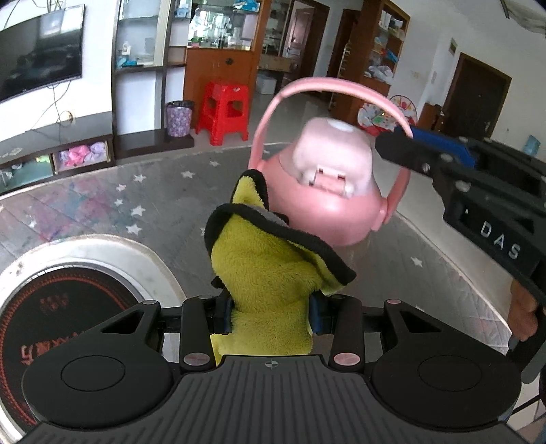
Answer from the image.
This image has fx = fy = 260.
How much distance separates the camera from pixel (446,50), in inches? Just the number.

105.3

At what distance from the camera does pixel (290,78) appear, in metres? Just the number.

4.896

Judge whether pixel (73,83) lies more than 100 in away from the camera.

no

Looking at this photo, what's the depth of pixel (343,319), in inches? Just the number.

3.3

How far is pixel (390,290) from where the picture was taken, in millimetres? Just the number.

326

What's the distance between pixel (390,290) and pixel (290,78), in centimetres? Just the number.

561.2

